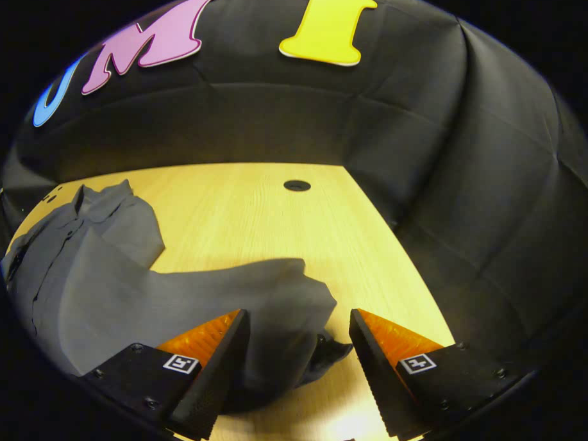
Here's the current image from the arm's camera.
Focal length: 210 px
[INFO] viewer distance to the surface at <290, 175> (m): 0.428
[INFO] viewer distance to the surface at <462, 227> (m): 0.334
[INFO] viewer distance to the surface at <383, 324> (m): 0.106
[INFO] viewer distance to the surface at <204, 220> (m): 0.283
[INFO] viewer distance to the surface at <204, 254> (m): 0.224
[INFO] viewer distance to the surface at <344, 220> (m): 0.298
